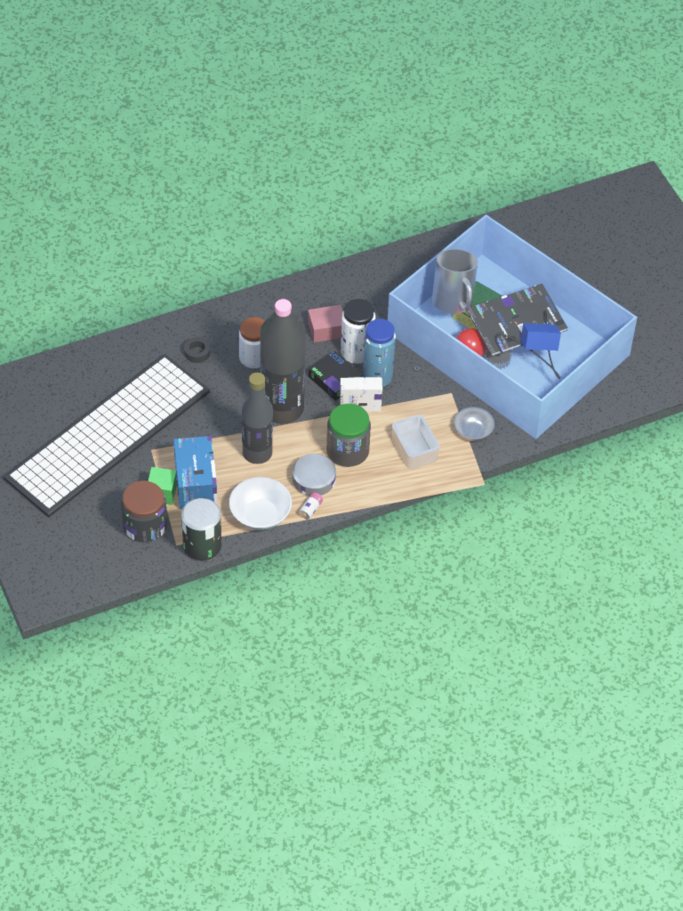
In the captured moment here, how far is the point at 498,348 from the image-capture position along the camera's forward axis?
4732 mm

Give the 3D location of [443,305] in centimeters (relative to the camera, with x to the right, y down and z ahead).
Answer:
(20.5, -30.2, 477.8)

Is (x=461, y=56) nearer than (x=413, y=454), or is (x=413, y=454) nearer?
(x=413, y=454)

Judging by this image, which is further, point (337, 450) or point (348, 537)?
point (348, 537)

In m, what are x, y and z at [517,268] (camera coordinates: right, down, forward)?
(0.366, -0.390, 4.939)

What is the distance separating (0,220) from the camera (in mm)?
6076

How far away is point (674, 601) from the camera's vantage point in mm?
5424

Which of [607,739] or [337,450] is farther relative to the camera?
[607,739]

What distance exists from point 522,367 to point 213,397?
630 millimetres

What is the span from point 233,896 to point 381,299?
1.284 m

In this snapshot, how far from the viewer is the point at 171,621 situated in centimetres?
535.7

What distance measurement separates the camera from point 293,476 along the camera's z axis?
4.609m

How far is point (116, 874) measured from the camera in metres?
4.974

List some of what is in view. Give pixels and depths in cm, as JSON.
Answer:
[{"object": "book", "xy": [513, 317], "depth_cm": 477.3}, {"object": "block", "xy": [540, 336], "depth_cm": 470.0}]

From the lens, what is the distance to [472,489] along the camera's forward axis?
5600mm

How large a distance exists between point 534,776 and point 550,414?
0.897 metres

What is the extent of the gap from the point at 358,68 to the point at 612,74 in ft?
2.268

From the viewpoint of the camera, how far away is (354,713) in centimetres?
522.5
